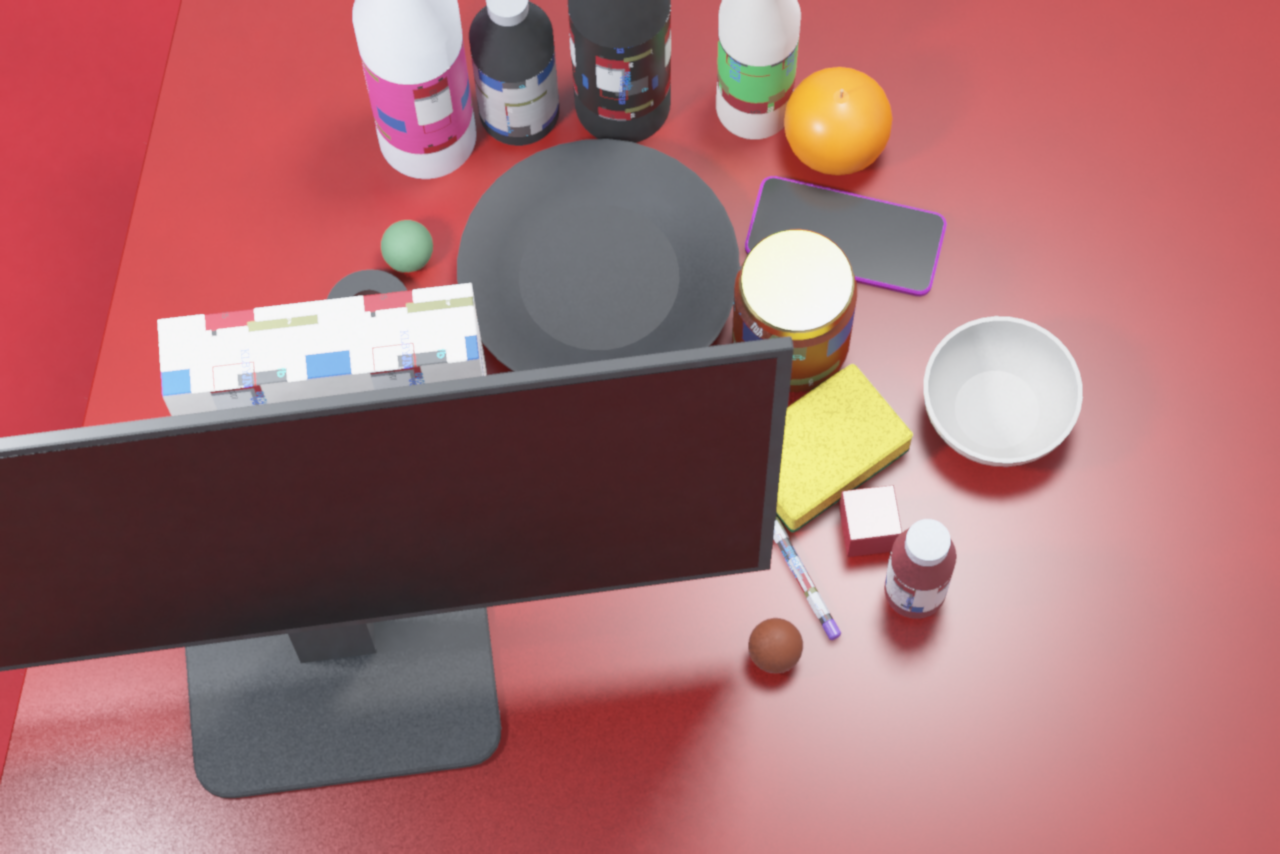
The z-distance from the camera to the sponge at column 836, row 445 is 1.97 m.
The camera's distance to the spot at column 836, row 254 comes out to 1.94 m.
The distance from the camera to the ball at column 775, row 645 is 1.90 m.
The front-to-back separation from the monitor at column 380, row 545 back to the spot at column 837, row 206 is 0.37 m.
